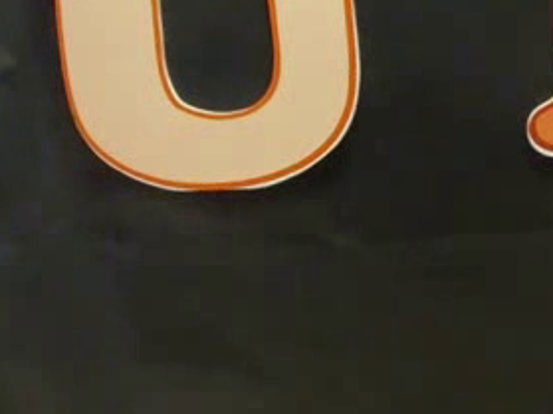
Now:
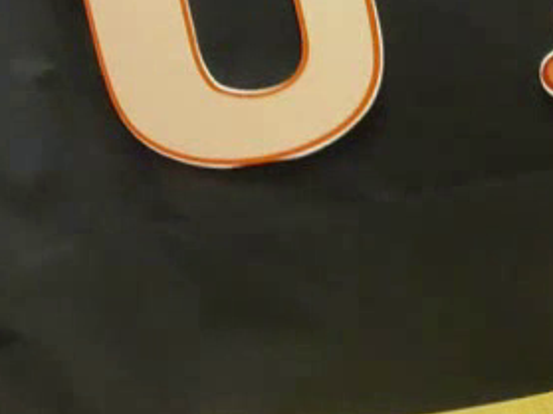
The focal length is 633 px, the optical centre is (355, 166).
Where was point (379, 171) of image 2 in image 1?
[341, 213]
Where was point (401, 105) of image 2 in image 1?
[372, 145]
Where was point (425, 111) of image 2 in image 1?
[397, 154]
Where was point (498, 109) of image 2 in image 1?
[476, 160]
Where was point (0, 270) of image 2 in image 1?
out of view
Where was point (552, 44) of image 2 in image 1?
[543, 94]
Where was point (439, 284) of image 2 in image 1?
[389, 339]
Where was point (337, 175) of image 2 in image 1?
[296, 212]
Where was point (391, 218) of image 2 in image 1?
[345, 264]
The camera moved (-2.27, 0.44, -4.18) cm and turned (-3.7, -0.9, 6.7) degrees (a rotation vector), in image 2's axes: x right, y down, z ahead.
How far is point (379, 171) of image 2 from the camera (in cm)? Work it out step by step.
In image 1: (341, 213)
Lens distortion: too large to triangulate
Depth by eye ≈ 54.2 cm
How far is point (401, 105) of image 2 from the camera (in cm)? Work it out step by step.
In image 1: (372, 145)
Lens distortion: too large to triangulate
Depth by eye ≈ 52.7 cm
